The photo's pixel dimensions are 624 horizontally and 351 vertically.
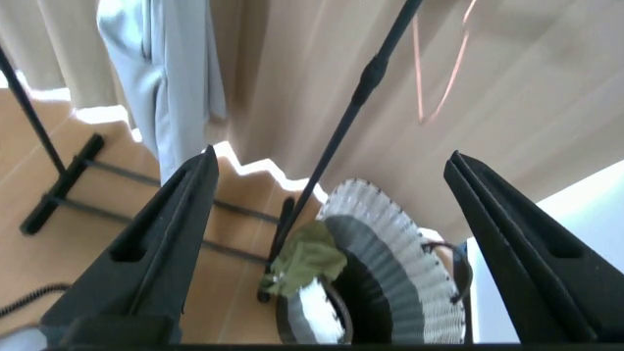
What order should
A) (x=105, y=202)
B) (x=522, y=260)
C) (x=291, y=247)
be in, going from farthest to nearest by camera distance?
(x=105, y=202) > (x=291, y=247) > (x=522, y=260)

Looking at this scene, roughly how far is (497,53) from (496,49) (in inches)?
0.50

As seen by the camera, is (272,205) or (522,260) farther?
(272,205)

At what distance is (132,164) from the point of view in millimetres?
1024

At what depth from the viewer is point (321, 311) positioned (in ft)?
2.115

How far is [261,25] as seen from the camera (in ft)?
2.364

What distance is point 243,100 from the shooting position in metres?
0.923

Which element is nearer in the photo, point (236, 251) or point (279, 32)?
point (279, 32)

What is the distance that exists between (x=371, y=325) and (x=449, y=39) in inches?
31.74

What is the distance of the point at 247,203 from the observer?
44.76 inches

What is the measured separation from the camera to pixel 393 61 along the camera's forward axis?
76.0 centimetres

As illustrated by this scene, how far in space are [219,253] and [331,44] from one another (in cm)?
71.7

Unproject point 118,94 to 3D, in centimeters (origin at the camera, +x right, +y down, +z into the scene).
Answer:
(-60.9, -25.5, 98.8)

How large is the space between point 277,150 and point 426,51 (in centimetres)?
57.5

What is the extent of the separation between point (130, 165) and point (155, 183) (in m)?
0.101

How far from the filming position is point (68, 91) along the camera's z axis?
0.940 metres

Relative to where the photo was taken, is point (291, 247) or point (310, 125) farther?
point (310, 125)

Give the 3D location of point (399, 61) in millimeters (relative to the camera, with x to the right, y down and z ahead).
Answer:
(211, -275, 764)

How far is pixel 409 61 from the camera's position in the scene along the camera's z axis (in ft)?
2.492

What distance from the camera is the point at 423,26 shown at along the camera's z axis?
68.7 cm

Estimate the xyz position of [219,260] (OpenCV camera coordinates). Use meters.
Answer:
(-0.298, 0.273, 1.019)

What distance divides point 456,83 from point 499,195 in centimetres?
77.5

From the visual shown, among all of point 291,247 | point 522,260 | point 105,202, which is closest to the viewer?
point 522,260
